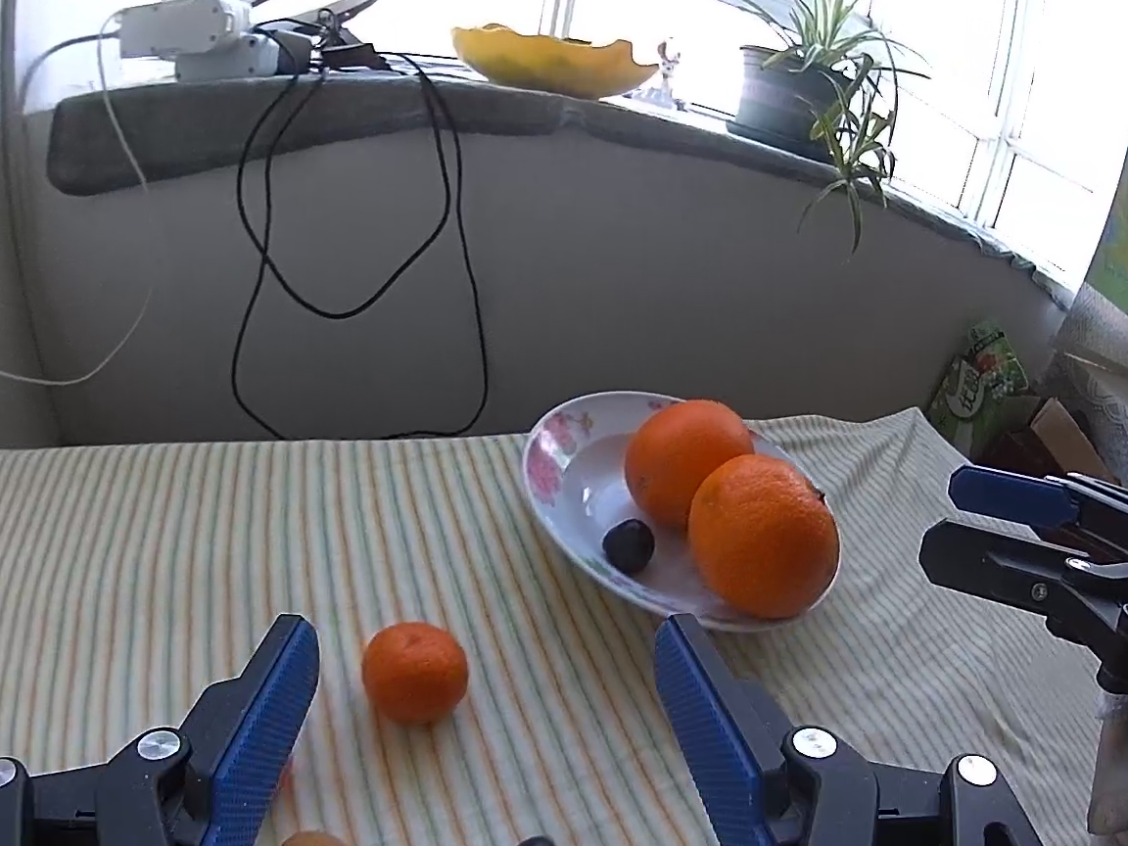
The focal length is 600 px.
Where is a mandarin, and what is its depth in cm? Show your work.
Position in the image: (413, 671)
Endpoints: (361, 674), (469, 674)
Size in the image = 469 - 361 = 108 px
Physical size ~ 3.9 cm
Depth = focal length * physical size / size in the image = 600 * 3.9 / 108 = 21.7 cm
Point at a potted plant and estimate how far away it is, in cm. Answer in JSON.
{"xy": [793, 81], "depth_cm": 48.6}
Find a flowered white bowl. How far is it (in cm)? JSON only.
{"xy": [568, 444], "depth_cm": 33.1}
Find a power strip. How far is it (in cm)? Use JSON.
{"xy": [176, 27], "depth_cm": 34.0}
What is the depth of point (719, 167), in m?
0.488
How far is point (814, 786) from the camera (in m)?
0.063
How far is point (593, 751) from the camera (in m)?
0.215
